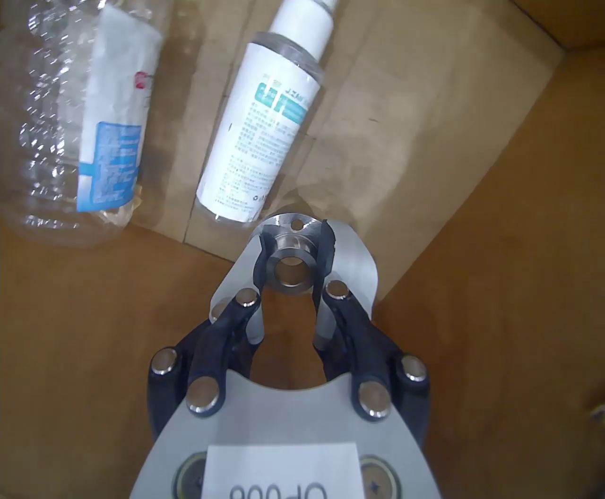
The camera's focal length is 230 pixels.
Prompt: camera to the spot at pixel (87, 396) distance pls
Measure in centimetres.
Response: 8.8

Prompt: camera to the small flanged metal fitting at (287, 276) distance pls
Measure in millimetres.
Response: 133

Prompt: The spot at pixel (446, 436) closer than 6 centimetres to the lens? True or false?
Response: false

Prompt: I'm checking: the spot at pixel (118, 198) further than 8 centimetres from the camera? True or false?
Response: true

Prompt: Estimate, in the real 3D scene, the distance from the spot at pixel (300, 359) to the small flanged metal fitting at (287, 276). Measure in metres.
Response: 0.059

